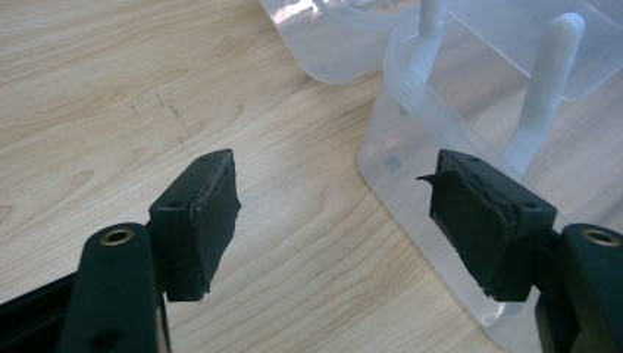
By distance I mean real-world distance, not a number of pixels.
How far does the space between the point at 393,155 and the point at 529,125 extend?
0.08 m

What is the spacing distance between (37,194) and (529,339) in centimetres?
31.8

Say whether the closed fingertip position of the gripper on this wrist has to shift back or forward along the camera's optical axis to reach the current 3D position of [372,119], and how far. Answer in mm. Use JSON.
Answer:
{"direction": "forward", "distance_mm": 93}

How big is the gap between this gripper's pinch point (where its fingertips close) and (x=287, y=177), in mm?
126

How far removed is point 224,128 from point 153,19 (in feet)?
0.47

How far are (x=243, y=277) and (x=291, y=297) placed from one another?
0.03m

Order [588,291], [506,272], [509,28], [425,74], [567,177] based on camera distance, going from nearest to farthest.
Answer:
[588,291], [506,272], [509,28], [425,74], [567,177]

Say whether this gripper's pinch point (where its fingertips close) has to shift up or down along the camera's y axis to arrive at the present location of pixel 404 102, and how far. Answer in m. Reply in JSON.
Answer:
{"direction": "up", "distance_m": 0.031}

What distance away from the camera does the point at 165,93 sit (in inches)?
10.13

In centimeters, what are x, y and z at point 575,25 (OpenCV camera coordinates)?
(8.0, -4.6, 9.6)

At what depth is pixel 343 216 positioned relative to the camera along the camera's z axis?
0.22 meters

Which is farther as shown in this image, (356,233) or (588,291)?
(356,233)

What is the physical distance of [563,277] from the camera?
0.06 m

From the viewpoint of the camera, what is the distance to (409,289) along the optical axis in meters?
0.20

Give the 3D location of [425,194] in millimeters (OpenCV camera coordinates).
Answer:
(68, 11, 190)

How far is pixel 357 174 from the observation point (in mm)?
237

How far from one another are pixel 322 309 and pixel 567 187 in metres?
0.21

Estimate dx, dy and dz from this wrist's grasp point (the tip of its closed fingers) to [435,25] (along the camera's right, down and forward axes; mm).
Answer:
(49, -61, 30)

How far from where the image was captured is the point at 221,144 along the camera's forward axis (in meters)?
0.24

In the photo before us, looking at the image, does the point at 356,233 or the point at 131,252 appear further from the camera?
the point at 356,233

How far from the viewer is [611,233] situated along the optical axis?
0.223 feet

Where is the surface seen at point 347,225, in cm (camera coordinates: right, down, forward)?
(2.4, 3.3, 21.8)

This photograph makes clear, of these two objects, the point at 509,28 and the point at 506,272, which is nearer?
the point at 506,272

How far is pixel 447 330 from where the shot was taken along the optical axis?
0.19 m

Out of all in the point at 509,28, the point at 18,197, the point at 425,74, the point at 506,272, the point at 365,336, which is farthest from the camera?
the point at 18,197

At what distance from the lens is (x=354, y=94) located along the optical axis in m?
0.27

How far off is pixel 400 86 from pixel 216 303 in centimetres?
15.9
